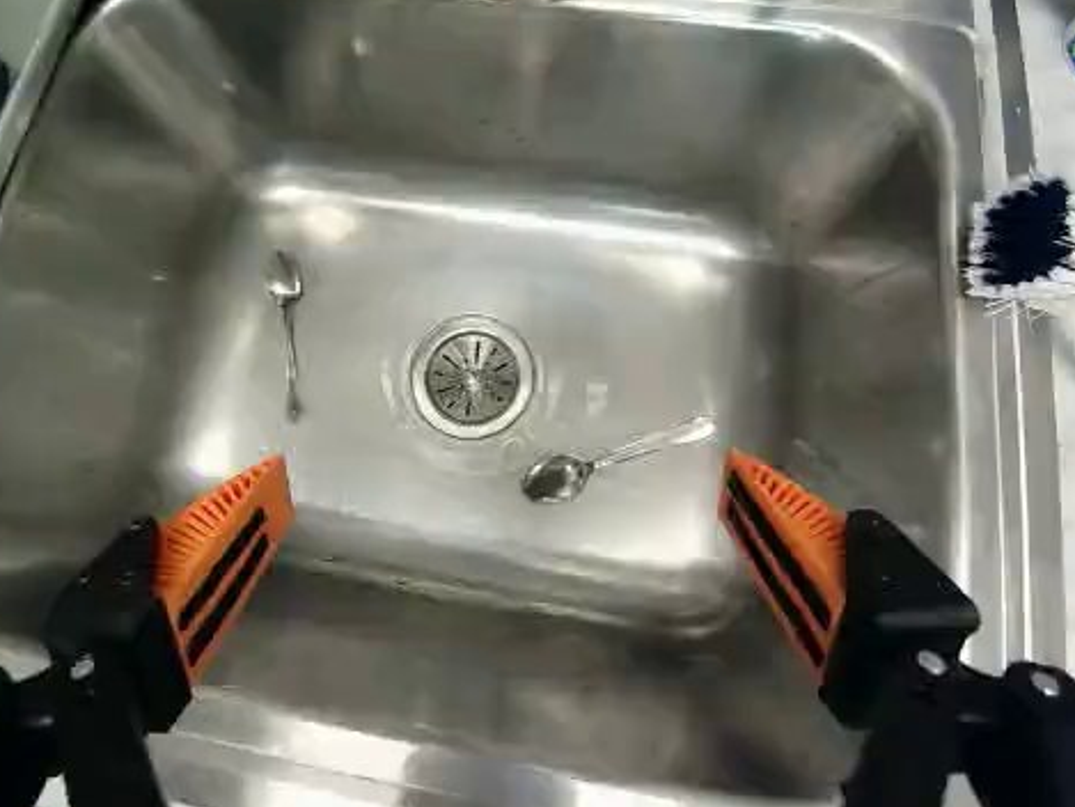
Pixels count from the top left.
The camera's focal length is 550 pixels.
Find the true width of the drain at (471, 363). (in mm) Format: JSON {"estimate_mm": 107}
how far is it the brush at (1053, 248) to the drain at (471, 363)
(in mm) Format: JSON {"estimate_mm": 373}
